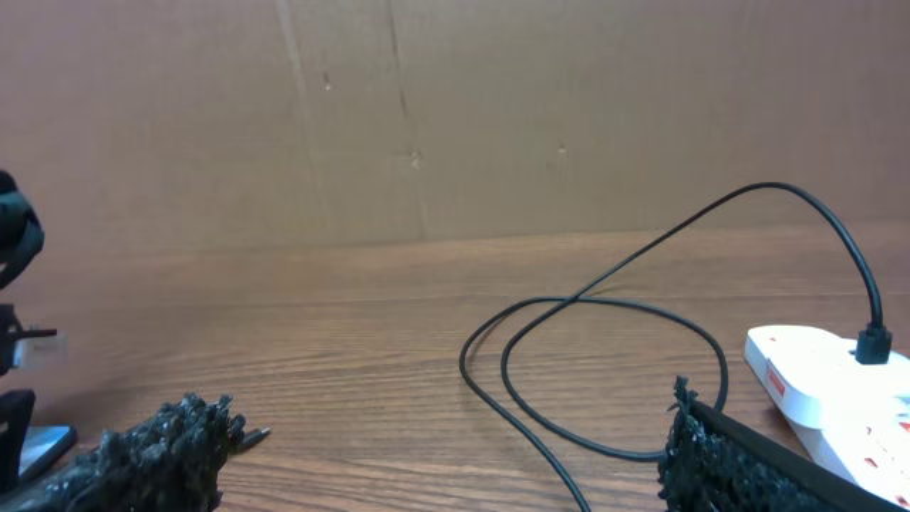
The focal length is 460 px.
Q: For the connector near <873, 342>, what's the left/right correction for the gripper?
A: right 23.8 centimetres B: left 23.8 centimetres
A: A
Q: What's the remaining forward stroke to the connector near <873, 342>?
A: 29.4 centimetres B: 14.5 centimetres
A: B
